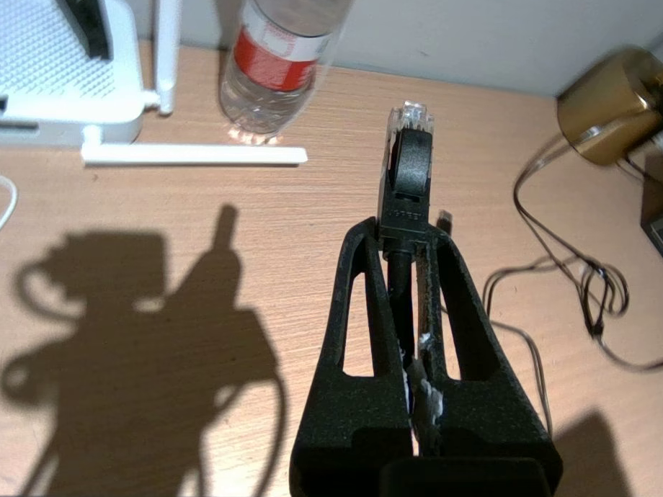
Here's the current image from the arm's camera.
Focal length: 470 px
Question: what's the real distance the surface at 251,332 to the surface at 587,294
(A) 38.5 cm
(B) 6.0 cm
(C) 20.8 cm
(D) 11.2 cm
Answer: A

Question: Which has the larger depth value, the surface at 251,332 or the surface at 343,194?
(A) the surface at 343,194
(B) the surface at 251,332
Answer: A

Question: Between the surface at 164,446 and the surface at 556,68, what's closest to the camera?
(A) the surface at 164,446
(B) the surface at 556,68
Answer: A

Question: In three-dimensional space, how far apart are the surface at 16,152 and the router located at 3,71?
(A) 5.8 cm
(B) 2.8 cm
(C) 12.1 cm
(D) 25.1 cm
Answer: A

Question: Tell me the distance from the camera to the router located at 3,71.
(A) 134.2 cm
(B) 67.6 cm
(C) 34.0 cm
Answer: C

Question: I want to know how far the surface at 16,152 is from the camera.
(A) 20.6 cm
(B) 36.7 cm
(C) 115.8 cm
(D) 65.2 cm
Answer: B

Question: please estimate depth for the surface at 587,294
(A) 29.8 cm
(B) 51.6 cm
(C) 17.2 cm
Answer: B

